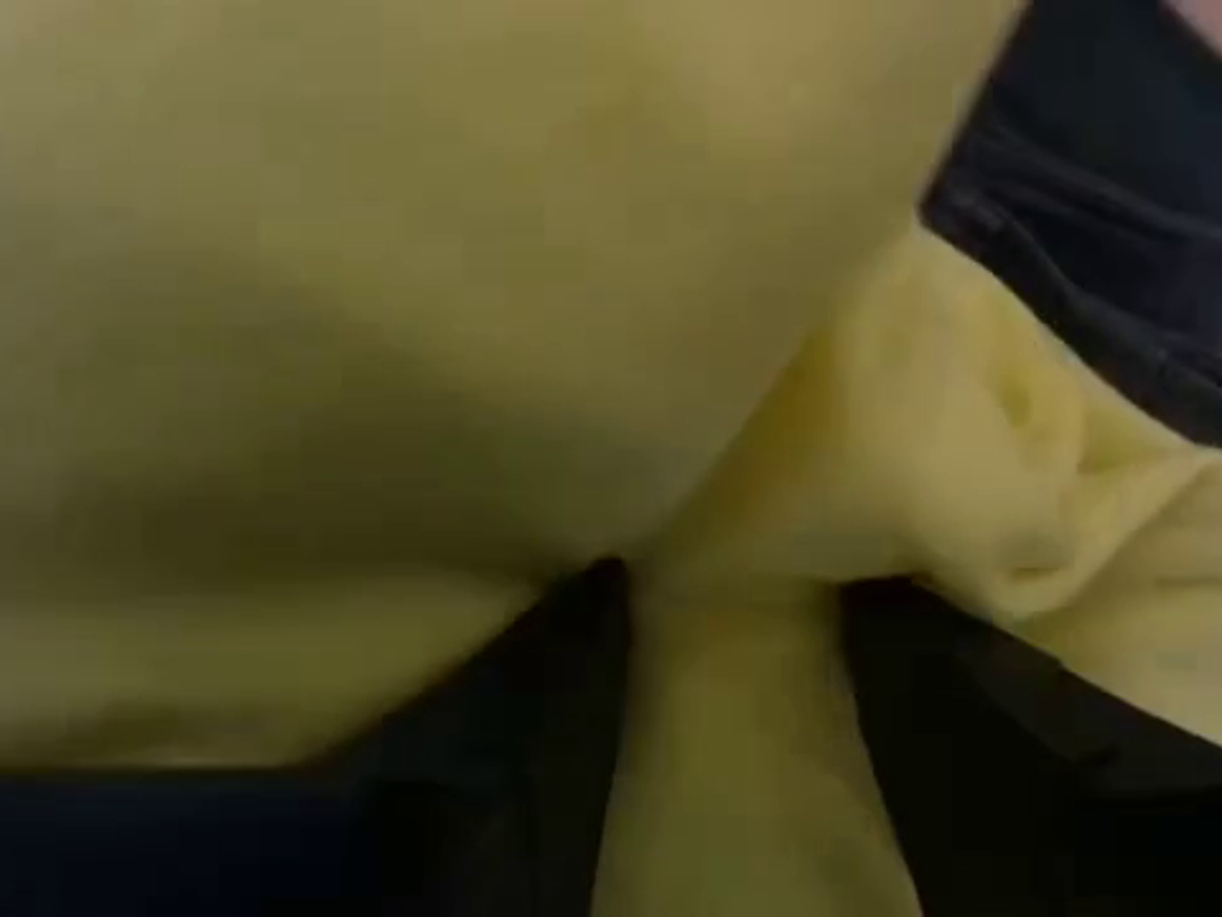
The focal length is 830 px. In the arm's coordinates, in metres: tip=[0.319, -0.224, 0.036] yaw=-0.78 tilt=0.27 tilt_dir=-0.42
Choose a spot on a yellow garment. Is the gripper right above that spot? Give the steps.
Yellow garment: pixel (731, 701)
Spot straight below the gripper: (750, 611)
Error right in the image ≈ -0.005 m
Error up in the image ≈ -0.009 m
Image right, in the arm's axes = (cos(yaw), sin(yaw)) = (cos(-0.78), sin(-0.78)) = (0.711, -0.703)
Image up, in the arm's axes = (-sin(yaw), cos(yaw)) = (0.703, 0.711)
Move = error right × image right + error up × image up = -0.005 × (0.711, -0.703) + (-0.009) × (0.703, 0.711) = (-0.010, -0.003) m
New position = tip + move = (0.319, -0.224) + (-0.010, -0.003) = (0.309, -0.227) m
Length of the move = √((-0.010)² + (-0.003)²) = 0.010 m
Lined up (within 0.02 m)? 0.010 < 0.02, so yes
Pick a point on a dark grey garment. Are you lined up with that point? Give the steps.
Dark grey garment: pixel (1177, 383)
Spot straight below the gripper: (750, 611)
Error right in the image ≈ 0.081 m
Error up in the image ≈ 0.025 m
Image right, in the arm's axes = (cos(yaw), sin(yaw)) = (cos(-0.78), sin(-0.78)) = (0.711, -0.703)
Image up, in the arm's axes = (-sin(yaw), cos(yaw)) = (0.703, 0.711)
Move = error right × image right + error up × image up = 0.081 × (0.711, -0.703) + 0.025 × (0.703, 0.711) = (0.075, -0.039) m
New position = tip + move = (0.319, -0.224) + (0.075, -0.039) = (0.394, -0.263) m
Length of the move = √(0.075² + (-0.039)²) = 0.085 m
Lined up (within 0.02 m)? 0.085 ≥ 0.02, so no
